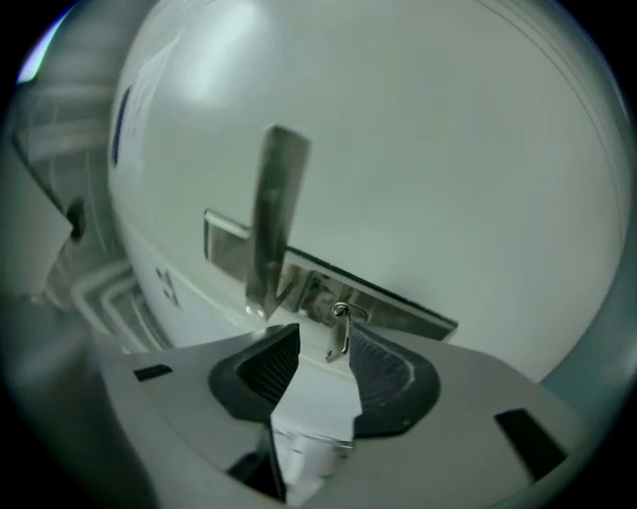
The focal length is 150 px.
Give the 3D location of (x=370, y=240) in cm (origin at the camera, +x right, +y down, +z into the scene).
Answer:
(5.2, -1.4, 14.8)

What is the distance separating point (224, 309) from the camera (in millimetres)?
272

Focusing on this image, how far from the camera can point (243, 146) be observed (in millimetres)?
127

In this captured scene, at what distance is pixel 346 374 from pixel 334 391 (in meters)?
0.165

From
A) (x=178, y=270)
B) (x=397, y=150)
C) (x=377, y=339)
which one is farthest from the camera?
(x=178, y=270)

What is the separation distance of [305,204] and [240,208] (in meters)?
0.073

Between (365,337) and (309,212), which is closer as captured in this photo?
(365,337)

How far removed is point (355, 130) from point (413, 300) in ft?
0.614

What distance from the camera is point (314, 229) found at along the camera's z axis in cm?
15.8

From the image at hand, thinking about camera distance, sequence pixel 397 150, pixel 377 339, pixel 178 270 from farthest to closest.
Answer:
pixel 178 270 → pixel 397 150 → pixel 377 339

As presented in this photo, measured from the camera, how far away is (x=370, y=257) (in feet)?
0.503

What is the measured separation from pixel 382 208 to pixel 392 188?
0.021 metres

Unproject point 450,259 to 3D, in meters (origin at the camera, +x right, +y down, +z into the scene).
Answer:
(0.139, 0.005, 0.131)

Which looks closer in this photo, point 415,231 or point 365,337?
point 365,337

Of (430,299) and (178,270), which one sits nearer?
(430,299)

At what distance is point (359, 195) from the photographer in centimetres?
13.5

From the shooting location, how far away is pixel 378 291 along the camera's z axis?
0.160 m

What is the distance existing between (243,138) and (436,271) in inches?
9.67

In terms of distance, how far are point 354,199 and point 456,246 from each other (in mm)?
118

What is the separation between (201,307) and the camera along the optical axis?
34.7cm

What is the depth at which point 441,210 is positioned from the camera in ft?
0.389

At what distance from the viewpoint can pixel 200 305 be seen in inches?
13.56

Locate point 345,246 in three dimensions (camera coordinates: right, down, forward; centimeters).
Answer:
(2.8, -0.8, 15.6)
